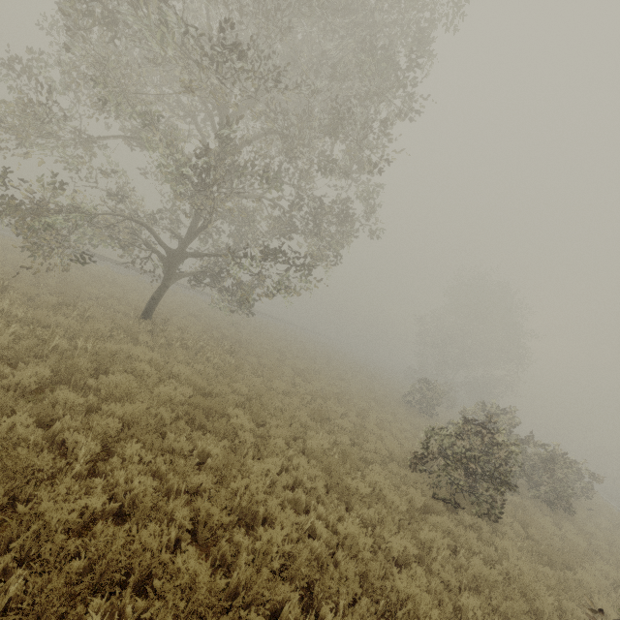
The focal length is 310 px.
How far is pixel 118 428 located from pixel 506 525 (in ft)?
37.5

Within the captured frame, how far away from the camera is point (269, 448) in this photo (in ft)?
24.8

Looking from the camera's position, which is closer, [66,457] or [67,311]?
[66,457]

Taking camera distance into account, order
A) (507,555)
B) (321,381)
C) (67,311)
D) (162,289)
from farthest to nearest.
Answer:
(321,381), (162,289), (67,311), (507,555)

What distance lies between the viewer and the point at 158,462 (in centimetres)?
545

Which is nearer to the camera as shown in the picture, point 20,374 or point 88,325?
point 20,374

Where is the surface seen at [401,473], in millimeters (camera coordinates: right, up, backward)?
(2891, -5155, -9789)

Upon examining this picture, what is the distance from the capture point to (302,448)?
29.8ft

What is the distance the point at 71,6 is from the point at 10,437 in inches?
408

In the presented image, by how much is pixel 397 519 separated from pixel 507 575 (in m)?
2.91

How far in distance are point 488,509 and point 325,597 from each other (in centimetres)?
719

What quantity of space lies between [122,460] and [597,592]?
38.9 ft

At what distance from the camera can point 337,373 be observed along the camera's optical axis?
77.6 feet

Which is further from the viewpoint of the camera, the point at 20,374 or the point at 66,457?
the point at 20,374

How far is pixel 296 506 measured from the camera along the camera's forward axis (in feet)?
21.2

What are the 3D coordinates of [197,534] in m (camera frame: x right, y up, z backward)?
(-1.72, -3.41, -4.72)

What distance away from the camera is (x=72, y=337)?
905cm

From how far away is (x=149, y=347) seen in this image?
36.7 feet

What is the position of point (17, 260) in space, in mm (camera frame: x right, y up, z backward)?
(-13146, 2246, -13953)

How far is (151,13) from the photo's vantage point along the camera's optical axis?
8.23 meters

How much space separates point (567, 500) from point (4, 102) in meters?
25.5

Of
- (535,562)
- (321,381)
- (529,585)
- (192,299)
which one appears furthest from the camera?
(192,299)

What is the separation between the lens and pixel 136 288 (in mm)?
21422
